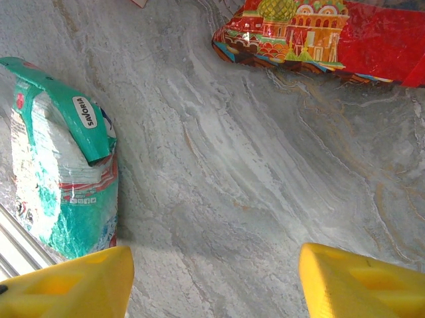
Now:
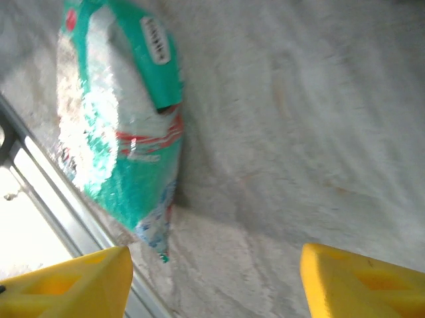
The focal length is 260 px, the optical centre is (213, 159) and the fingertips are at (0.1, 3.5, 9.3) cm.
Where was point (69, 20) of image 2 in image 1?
[18, 100]
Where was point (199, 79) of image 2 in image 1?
[129, 134]
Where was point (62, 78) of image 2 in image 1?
[16, 144]
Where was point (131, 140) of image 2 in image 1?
[71, 188]
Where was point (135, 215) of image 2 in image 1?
[81, 250]
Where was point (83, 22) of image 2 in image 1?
[29, 102]
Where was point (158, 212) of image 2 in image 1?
[101, 245]
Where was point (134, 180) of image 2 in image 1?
[77, 220]
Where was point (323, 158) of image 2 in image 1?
[228, 184]
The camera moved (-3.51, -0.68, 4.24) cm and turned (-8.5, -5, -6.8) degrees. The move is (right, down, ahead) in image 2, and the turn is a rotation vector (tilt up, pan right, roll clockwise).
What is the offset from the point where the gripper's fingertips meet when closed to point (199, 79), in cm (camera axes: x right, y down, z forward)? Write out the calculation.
In image 1: (129, 134)
Lens distortion: small
Without the rotation = (129, 134) rotated by (8.5, 5, 6.8) degrees = (157, 87)
Shift in x = 157 - 199 = -42 px
Pixels from centre = 157 - 213 = -56 px
Depth = (focal length · move right - pixels from centre · move ahead) / shift = (260 · (-3.51) - (-56) · 4.24) / (-42) = (-912.6 - (-237.44)) / (-42) = -675.16 / (-42) = 16.1 cm
Right of the camera = (x - centre x) · depth / focal length = (199 - 213) · 16.1 / 260 = -0.9 cm
Down from the camera = (y - centre y) · depth / focal length = (79 - 159) · 16.1 / 260 = -5.0 cm
Offset = (right, down, depth) - fingertips = (-0.9, -5.0, 16.1) - (0.1, 3.5, 9.3) = (-1.0, -8.5, 6.8) cm
Between the fingers? no
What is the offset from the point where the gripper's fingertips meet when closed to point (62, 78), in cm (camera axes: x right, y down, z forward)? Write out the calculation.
In image 1: (16, 144)
Lens distortion: small, but the point shifts too little to triangulate reliably
Estimated depth ≈ 16.8 cm
Right of the camera = (x - centre x) · depth / focal length = (62 - 213) · 16.8 / 260 = -9.8 cm
Down from the camera = (y - centre y) · depth / focal length = (78 - 159) · 16.8 / 260 = -5.2 cm
Offset = (right, down, depth) - fingertips = (-9.8, -5.2, 16.8) - (0.1, 3.5, 9.3) = (-9.9, -8.7, 7.5) cm
Between the fingers? no
